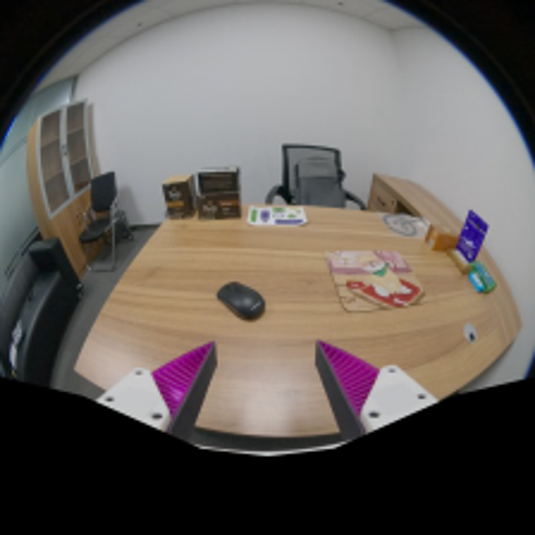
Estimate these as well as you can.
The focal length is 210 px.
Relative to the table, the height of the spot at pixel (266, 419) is 0.00 metres.
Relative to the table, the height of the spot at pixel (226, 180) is 0.14 metres.
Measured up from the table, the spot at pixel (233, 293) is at 0.02 metres.
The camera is 0.34 metres above the table.
